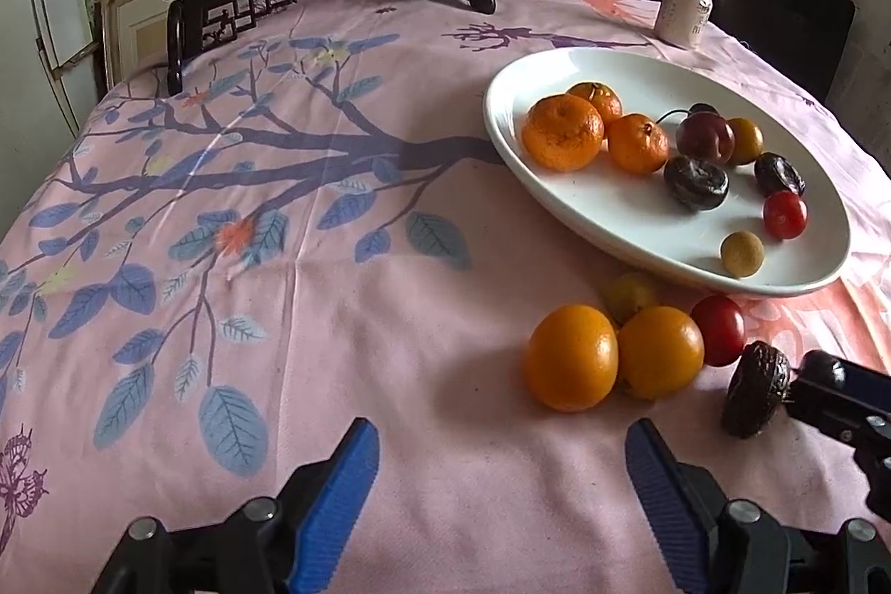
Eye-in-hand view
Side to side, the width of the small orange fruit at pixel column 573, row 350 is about 33 mm.
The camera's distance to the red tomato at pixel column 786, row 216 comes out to 217 mm.
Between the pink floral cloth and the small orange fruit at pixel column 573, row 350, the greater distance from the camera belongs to the pink floral cloth.
